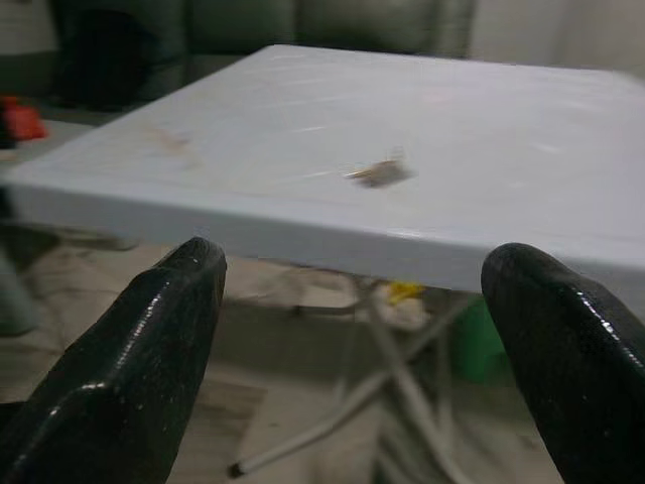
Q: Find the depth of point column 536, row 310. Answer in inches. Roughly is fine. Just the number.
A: 3
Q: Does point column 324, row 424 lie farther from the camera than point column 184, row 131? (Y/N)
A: Y.
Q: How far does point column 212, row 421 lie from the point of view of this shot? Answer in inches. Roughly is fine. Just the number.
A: 34
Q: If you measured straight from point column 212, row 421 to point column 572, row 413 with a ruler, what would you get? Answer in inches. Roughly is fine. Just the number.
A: 37
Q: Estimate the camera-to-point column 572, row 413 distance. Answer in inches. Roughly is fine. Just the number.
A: 3
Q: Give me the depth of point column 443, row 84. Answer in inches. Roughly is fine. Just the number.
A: 28
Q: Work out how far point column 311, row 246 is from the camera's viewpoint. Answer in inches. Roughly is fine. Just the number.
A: 11
